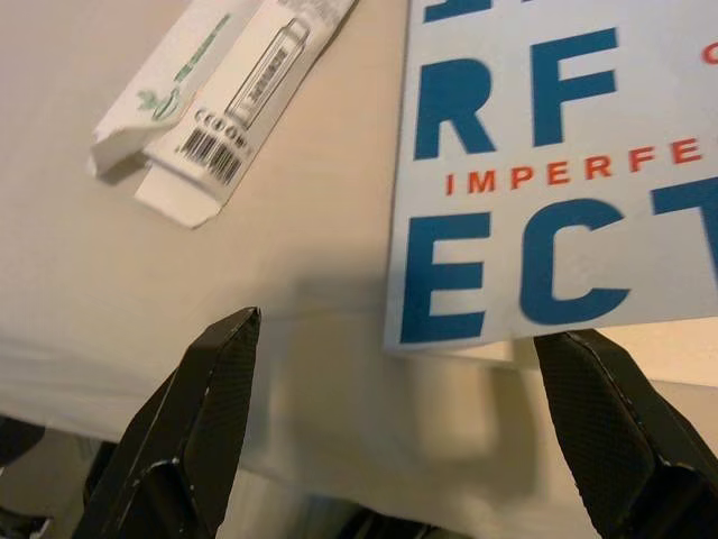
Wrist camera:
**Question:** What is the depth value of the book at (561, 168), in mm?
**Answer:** The book at (561, 168) sits about 122 millimetres away.

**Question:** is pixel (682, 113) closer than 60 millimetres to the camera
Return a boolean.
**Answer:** False

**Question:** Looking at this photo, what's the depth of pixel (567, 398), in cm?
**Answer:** Around 9.0 centimetres.

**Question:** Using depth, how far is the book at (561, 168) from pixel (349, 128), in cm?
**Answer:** Estimated: 7.5 centimetres.

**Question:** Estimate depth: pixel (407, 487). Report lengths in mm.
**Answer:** Depth: 140 millimetres.

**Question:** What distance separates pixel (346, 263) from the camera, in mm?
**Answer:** The camera is 146 millimetres from pixel (346, 263).

